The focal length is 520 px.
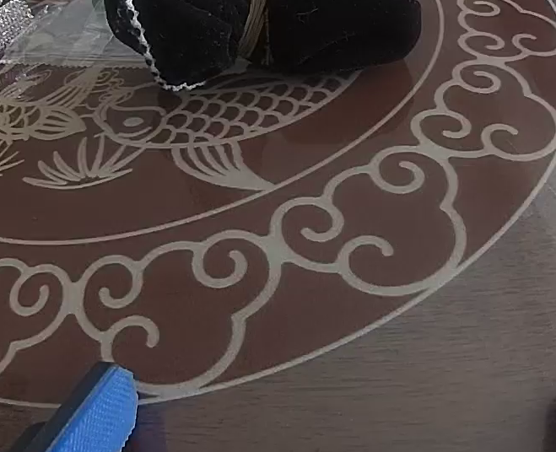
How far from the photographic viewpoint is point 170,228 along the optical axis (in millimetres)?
148

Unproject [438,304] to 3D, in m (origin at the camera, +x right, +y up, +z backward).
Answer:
(0.040, -0.020, -0.124)

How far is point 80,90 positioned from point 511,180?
0.162 meters

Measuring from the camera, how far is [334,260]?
135 millimetres

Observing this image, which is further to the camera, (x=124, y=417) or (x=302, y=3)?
(x=302, y=3)

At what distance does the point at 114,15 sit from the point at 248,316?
9.9 cm

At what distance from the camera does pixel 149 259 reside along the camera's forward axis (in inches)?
5.60

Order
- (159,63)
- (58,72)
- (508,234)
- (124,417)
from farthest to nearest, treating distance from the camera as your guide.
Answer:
(58,72), (159,63), (508,234), (124,417)

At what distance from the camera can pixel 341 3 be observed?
153 mm

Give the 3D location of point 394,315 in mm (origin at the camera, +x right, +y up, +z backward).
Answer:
(28, -22, -124)

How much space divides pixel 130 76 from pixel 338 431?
0.151m

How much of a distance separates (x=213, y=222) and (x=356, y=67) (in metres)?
0.075

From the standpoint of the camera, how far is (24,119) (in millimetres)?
188

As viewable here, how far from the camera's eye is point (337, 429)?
0.110 meters

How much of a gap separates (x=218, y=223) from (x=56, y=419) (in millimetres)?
73

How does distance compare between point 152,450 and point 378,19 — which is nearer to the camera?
point 152,450

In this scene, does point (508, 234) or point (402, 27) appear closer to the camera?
point (508, 234)

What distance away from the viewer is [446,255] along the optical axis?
132 millimetres

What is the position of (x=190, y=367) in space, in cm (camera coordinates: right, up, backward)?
(-2.2, -3.4, -12.3)

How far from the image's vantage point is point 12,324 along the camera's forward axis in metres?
0.135

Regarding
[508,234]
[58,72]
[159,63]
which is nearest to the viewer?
[508,234]

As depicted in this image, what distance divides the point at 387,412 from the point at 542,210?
7.4 centimetres

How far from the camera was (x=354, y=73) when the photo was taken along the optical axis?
0.585 ft
